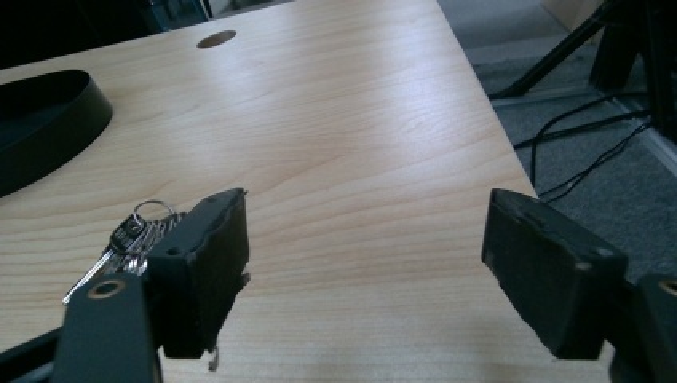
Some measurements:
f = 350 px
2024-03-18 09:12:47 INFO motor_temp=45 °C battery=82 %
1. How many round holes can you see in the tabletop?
There is one round hole in the tabletop.
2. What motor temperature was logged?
45 °C
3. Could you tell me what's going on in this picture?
A gripper's two dark fingers are open over a light wood-grain table that holds a bunch of keys and a black tray-like object, with dark cables on the carpet beyond.
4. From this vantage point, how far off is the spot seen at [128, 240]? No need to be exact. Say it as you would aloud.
One hundred seventy-five millimetres.
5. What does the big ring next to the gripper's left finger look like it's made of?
It looks like it's made of shiny metal.
